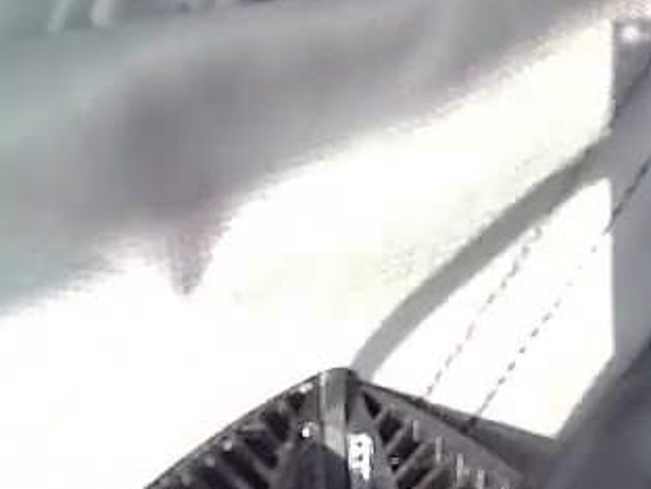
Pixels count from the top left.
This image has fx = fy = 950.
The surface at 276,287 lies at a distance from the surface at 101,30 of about 2 inches.
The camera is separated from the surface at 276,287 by 6 inches.
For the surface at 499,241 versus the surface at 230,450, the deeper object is the surface at 499,241.
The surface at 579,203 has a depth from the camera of 6 inches.
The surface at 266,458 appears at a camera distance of 5 inches.
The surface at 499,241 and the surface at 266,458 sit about 2 inches from each other.
